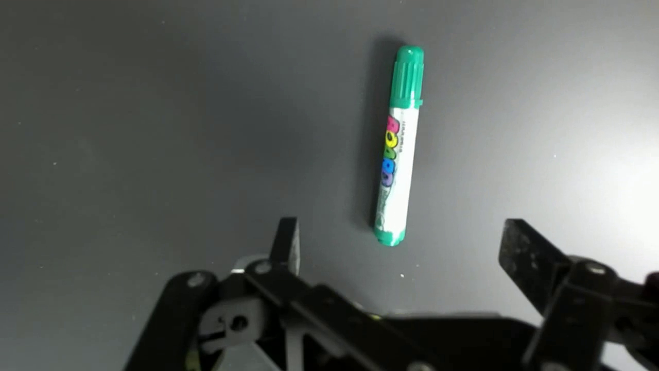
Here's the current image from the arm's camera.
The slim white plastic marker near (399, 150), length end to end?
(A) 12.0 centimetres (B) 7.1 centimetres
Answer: (A) 12.0 centimetres
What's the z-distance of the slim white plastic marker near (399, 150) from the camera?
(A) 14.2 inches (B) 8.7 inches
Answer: (B) 8.7 inches
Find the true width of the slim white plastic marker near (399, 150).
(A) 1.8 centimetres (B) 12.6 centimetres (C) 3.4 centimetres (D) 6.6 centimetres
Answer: (A) 1.8 centimetres
